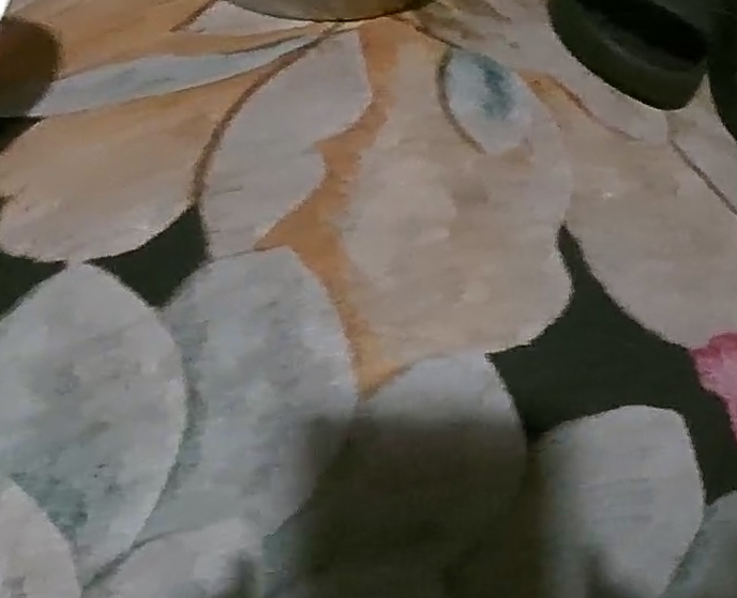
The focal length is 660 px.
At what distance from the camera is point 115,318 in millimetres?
214

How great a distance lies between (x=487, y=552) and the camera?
7.61 inches

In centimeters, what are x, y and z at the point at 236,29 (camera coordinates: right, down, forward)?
(-6.5, -13.2, 29.8)

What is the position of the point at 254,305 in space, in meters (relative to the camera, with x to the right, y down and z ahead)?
(-0.039, 0.002, 0.224)

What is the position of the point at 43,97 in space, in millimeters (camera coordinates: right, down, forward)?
(-144, -95, 260)

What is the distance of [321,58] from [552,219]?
12.9 centimetres

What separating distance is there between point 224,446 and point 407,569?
0.223ft

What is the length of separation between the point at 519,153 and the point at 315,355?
13.5 centimetres

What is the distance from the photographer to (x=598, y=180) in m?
0.286

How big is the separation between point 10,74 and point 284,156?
0.144 metres

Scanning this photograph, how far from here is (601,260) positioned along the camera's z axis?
262 mm

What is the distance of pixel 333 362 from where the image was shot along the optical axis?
21.8 centimetres

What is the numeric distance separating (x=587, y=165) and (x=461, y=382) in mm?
133

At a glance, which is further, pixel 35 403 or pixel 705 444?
pixel 705 444

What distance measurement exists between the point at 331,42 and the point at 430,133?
0.236 ft

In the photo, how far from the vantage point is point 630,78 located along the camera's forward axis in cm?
31.7

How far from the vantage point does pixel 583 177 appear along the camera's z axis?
0.285 metres

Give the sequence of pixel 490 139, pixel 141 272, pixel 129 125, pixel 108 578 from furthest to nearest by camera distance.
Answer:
pixel 490 139 > pixel 129 125 > pixel 141 272 > pixel 108 578

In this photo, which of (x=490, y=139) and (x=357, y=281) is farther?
(x=490, y=139)

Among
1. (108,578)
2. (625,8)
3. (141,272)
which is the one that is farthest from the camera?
(625,8)

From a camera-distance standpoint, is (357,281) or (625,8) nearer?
(357,281)

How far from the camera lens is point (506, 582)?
0.189 metres

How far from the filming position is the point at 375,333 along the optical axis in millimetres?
226
